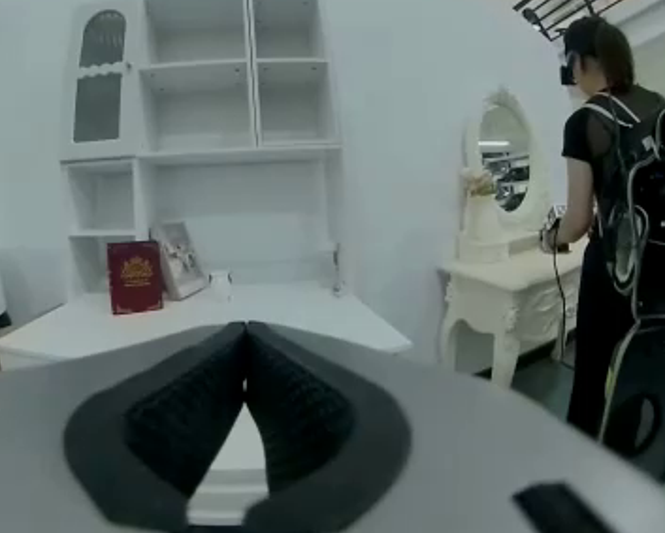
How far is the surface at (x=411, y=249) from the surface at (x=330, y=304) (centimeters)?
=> 59.2 centimeters
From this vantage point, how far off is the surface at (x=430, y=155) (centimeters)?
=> 134.3 centimeters
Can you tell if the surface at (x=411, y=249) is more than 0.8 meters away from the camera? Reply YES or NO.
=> YES
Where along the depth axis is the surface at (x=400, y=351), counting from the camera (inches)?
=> 27.9 inches
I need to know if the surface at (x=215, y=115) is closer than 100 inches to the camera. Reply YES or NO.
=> YES
